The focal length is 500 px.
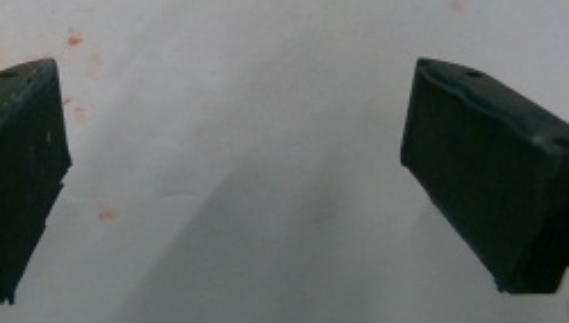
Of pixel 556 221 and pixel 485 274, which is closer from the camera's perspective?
pixel 556 221

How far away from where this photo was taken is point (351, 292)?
0.119 metres

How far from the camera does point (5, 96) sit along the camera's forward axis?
8.3cm

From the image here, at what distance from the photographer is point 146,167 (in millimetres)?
131

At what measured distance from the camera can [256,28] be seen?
0.141 m

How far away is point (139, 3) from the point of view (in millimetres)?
148

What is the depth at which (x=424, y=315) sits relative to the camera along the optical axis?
11.6 cm

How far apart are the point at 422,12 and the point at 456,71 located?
49 mm

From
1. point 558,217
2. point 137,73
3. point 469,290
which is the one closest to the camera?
point 558,217

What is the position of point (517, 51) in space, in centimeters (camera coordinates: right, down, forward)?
(5.8, -2.8, 13.3)

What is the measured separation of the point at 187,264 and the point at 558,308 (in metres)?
0.081

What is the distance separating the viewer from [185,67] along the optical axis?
5.49 inches

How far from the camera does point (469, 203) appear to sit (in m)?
0.090

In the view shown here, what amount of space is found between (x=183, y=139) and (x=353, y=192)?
0.153ft

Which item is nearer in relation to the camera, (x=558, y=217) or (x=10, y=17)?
(x=558, y=217)

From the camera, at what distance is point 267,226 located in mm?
124

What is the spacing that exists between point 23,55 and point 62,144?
0.062 metres

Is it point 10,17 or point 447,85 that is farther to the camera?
point 10,17

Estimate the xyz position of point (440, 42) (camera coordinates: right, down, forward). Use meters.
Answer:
(0.040, -0.032, 0.136)

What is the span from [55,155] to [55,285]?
0.042 m

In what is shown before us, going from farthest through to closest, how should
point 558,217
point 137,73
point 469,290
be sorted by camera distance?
point 137,73, point 469,290, point 558,217

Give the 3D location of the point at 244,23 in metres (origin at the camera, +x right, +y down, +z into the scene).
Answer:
(-0.012, -0.040, 0.142)

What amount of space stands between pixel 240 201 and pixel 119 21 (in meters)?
0.070
